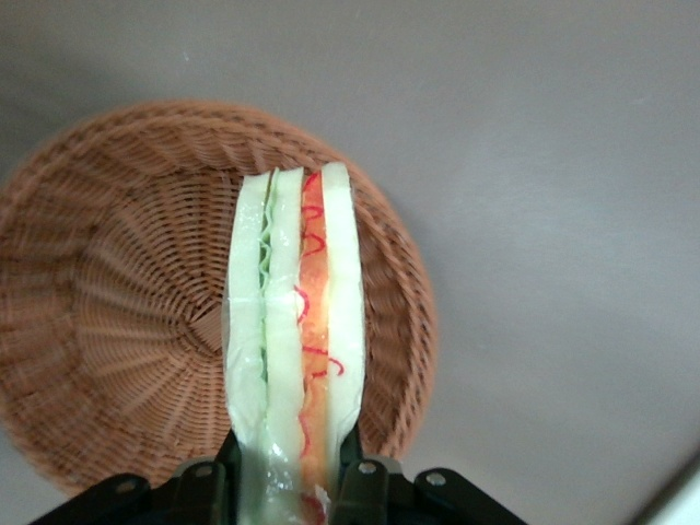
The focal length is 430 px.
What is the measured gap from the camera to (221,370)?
0.289 meters

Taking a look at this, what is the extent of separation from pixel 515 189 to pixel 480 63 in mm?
83

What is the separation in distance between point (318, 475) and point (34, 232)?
9.48 inches

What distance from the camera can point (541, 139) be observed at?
0.273 m

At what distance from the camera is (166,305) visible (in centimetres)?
28.0

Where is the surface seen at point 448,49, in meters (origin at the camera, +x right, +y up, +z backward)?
(0.060, 0.136, -0.263)

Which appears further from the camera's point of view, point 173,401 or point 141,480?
point 173,401

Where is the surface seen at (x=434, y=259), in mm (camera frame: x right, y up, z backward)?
(56, 6, -291)

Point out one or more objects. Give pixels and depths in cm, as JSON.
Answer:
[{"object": "sandwich", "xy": [295, 339], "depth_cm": 12.3}]

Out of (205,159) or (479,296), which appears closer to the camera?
(205,159)

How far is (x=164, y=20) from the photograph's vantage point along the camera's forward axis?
0.262 meters

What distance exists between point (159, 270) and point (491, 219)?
0.222m

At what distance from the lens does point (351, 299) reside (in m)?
0.127

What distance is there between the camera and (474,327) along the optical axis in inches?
11.87

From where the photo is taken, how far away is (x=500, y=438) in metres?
0.320

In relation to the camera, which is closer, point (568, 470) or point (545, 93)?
point (545, 93)

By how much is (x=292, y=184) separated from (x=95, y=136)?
159 millimetres

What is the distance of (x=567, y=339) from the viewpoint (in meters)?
0.302
